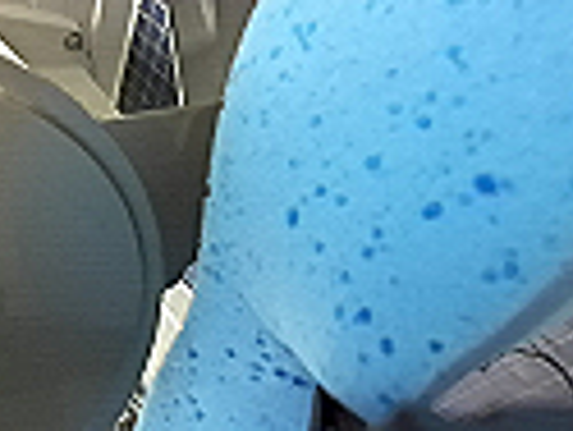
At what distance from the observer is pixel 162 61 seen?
97.4cm

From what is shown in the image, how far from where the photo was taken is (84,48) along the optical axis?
0.953 metres

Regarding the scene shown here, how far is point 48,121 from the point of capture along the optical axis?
0.108 m

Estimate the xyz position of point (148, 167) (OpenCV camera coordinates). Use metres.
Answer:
(-0.057, -0.020, 0.165)

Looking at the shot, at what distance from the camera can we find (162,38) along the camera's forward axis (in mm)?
942

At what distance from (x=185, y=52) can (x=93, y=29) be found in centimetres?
49.9

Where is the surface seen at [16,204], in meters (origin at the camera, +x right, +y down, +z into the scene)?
(-0.072, -0.003, 0.106)

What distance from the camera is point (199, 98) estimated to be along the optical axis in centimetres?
61.1

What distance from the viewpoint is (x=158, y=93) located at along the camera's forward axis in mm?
1017

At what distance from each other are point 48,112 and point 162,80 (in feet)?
3.181

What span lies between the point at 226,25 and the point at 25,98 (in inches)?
19.88

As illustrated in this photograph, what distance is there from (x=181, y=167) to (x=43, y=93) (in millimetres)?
72

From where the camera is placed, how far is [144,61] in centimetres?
101.3

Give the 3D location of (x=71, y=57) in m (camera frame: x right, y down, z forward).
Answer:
(-0.501, -0.368, 0.925)

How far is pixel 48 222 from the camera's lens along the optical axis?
113 millimetres

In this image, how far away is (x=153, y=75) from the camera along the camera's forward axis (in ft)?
3.303

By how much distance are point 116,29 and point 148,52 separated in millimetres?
95
